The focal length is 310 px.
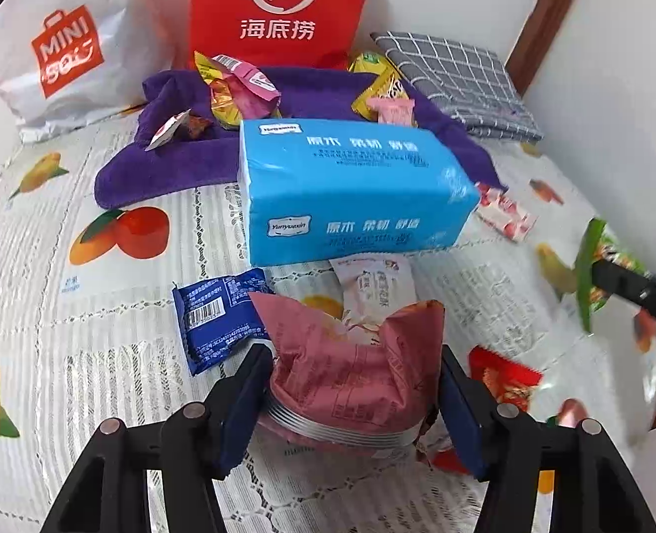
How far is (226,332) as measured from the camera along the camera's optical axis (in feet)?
0.448

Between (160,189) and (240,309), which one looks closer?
(240,309)

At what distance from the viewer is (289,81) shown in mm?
346

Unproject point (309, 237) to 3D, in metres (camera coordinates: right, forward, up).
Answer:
(-0.011, 0.175, 0.016)

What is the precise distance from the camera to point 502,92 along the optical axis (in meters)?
0.479

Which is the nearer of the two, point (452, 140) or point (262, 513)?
point (262, 513)

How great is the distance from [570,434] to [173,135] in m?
0.268

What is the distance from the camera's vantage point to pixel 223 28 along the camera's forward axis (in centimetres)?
27.4

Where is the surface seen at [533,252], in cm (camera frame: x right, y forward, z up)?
(19.6, 24.8, 1.4)

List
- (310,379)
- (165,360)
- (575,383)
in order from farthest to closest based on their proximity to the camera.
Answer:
(575,383), (165,360), (310,379)

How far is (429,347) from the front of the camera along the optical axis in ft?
0.307

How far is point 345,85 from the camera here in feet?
1.209

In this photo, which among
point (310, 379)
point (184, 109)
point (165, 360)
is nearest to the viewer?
point (310, 379)

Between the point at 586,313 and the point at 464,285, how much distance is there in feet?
0.300

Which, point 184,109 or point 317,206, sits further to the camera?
point 184,109

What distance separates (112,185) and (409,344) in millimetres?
221

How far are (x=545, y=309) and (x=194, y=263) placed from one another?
0.263 m

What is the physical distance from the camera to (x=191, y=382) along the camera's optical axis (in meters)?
0.134

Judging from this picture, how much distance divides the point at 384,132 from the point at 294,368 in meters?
0.174

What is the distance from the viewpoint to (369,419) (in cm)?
8.5

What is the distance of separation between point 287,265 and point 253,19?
0.322 metres

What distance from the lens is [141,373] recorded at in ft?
0.425

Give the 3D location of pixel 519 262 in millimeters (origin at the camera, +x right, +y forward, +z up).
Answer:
(168, 234, 4)
